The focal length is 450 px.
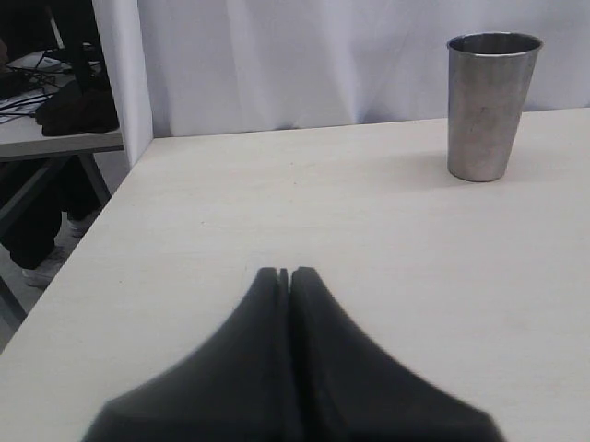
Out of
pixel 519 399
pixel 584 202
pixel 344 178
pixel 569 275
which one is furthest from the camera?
pixel 344 178

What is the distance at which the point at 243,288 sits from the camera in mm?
402

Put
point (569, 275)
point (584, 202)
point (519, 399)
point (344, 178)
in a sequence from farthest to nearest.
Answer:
point (344, 178), point (584, 202), point (569, 275), point (519, 399)

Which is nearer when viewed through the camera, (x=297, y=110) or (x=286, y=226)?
(x=286, y=226)

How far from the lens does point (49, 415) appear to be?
0.31 m

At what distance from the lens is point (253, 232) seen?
0.48m

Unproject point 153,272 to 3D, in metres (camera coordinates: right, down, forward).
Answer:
(-0.134, 0.069, 0.436)

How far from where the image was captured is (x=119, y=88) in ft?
2.06

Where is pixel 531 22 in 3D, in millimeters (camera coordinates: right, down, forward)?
(316, -236, 609)

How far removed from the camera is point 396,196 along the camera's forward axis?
1.669 ft

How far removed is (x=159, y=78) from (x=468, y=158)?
0.44m

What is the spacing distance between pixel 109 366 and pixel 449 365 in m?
0.25

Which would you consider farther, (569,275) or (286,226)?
(286,226)

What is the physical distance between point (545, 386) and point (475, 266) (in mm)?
121

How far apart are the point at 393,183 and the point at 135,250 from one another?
296 millimetres

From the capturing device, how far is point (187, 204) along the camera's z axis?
21.16 inches

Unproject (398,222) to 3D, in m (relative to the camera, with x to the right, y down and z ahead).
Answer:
(0.108, 0.023, 0.466)

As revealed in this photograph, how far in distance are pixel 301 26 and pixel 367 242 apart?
0.33m

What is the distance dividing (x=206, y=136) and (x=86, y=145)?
24.4 cm

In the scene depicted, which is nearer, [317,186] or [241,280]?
[241,280]

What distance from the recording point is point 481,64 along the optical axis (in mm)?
440

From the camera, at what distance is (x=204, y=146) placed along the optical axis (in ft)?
2.22

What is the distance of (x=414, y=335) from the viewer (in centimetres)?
34.1
